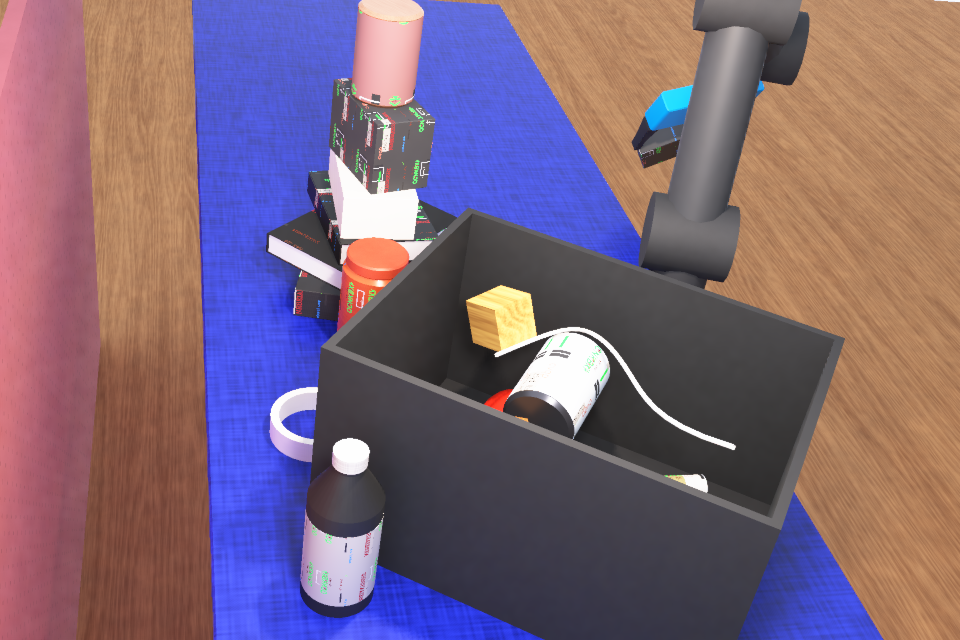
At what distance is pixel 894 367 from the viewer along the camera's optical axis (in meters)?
3.075

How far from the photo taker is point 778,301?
3268 mm

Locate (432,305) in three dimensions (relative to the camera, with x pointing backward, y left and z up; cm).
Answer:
(-119.2, 4.9, 1.5)

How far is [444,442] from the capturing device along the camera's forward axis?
976 millimetres

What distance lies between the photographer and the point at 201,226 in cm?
152.9

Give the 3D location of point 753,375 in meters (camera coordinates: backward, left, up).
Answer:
(-1.162, -0.273, -0.055)

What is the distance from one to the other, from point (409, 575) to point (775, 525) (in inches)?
14.06

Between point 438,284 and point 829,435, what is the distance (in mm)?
1856

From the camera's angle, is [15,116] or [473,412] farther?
[15,116]

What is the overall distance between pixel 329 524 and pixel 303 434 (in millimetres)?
267

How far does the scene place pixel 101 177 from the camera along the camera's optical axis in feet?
10.838

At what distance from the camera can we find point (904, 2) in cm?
582.3

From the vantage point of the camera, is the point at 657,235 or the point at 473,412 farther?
the point at 657,235

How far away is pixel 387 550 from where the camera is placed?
107.1 centimetres

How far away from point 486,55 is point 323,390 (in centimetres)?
128.5

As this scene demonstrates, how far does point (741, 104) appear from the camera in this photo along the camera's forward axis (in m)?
1.225

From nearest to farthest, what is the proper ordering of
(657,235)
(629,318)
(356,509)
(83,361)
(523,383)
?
1. (356,509)
2. (523,383)
3. (629,318)
4. (657,235)
5. (83,361)

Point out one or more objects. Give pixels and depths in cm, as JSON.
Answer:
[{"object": "block", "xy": [501, 318], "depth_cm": 113.4}]
